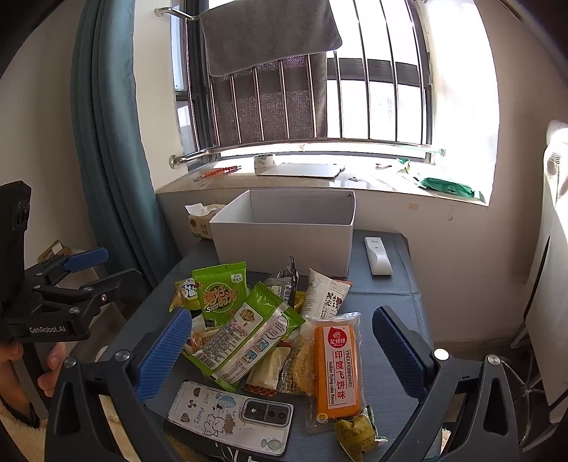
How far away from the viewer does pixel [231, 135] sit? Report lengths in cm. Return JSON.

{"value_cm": 100.7}

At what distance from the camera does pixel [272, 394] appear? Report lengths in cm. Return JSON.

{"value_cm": 22.6}

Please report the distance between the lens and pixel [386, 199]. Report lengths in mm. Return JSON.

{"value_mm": 534}

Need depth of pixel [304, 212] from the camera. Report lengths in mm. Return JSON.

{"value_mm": 587}

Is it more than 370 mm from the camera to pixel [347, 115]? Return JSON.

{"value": true}

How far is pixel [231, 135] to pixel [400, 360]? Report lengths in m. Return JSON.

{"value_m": 1.158}

